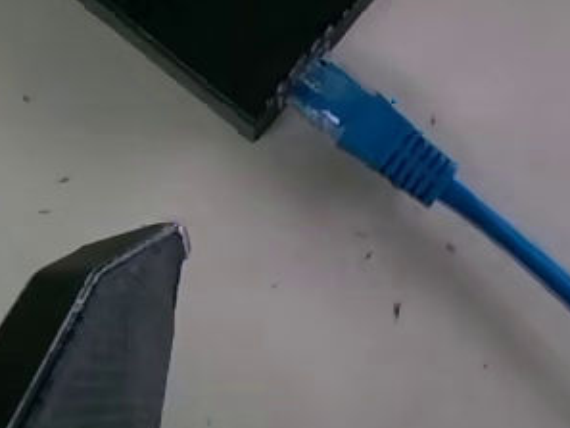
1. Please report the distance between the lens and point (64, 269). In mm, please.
Roughly 80 mm from the viewpoint.
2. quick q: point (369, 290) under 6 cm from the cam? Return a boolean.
false
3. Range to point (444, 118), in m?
I'd estimate 0.145 m.
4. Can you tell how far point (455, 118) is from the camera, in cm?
Approximately 14.5 cm.
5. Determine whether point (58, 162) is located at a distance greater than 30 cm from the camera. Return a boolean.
false
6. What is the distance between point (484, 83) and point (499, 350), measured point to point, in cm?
Straight line: 5.2 cm.
